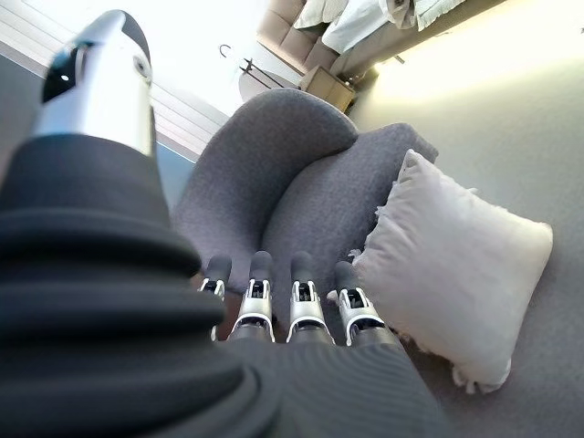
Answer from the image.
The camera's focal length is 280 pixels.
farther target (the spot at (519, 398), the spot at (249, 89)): the spot at (249, 89)
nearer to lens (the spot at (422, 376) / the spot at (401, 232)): the spot at (401, 232)
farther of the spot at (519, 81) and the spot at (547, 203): the spot at (519, 81)
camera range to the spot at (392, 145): 74.0 cm
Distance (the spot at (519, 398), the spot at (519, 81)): 94.7 cm
